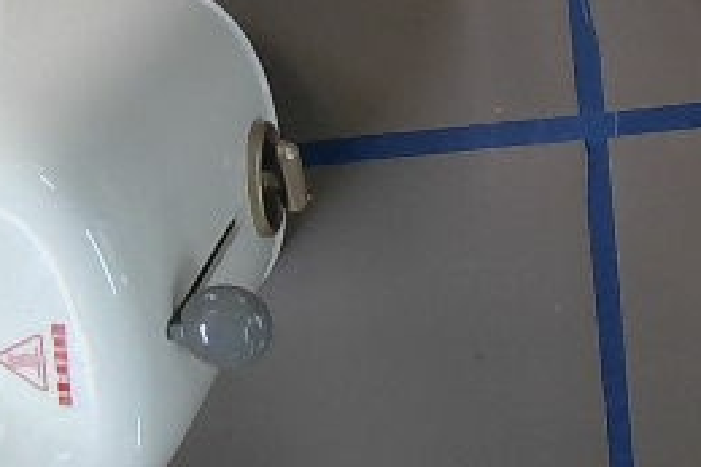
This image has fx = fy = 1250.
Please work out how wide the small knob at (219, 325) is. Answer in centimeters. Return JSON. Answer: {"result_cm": 2.4}
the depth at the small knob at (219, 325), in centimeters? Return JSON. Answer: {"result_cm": 33.1}
